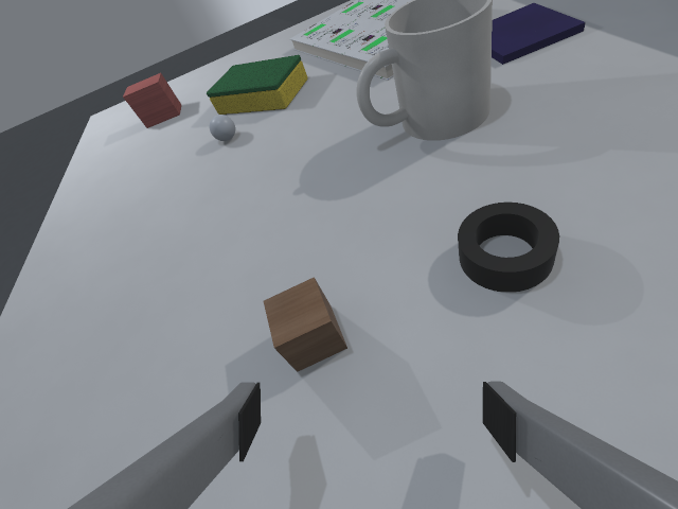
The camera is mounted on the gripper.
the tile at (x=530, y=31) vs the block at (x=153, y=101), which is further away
The block.
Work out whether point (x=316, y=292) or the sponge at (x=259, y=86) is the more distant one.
The sponge at (x=259, y=86).
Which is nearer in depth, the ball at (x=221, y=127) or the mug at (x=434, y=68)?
The mug.
